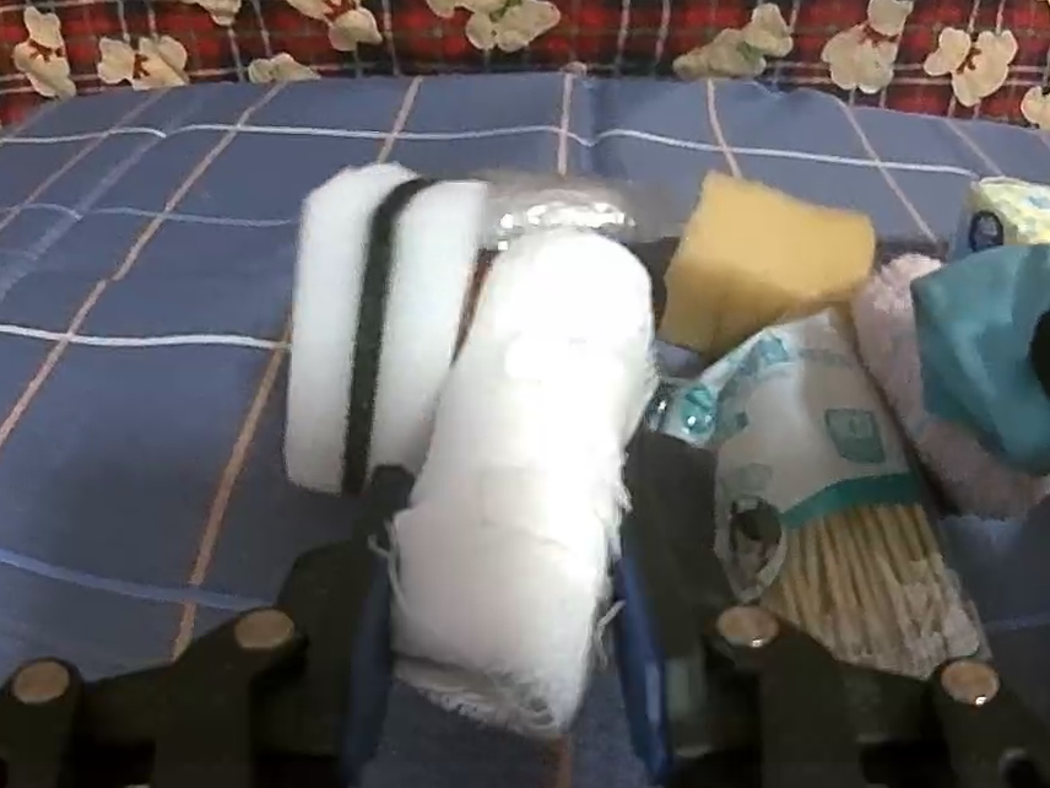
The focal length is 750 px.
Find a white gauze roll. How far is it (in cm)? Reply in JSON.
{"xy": [503, 545], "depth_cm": 9.0}
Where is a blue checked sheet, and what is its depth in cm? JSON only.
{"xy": [12, 446], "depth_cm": 19.4}
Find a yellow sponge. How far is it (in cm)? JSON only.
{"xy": [762, 258], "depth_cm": 22.0}
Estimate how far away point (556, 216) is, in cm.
22.8
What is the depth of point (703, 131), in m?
0.386
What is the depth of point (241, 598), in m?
0.161
